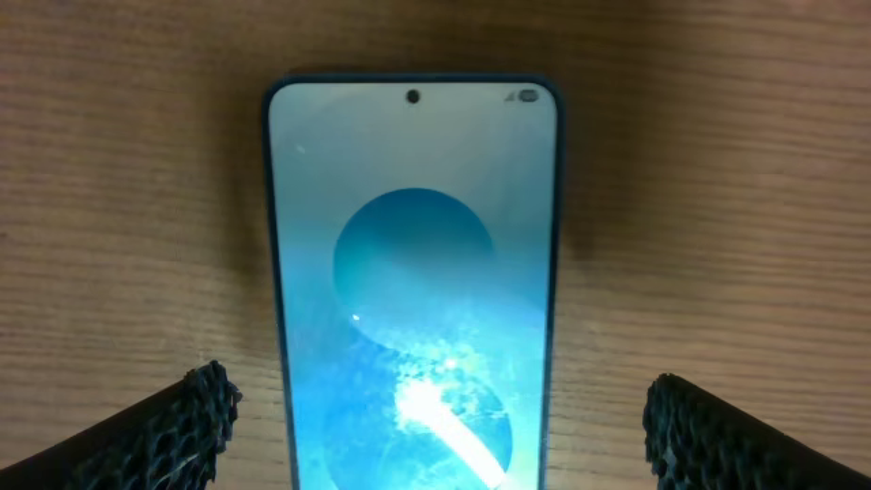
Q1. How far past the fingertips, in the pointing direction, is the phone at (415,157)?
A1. 0.038 meters.

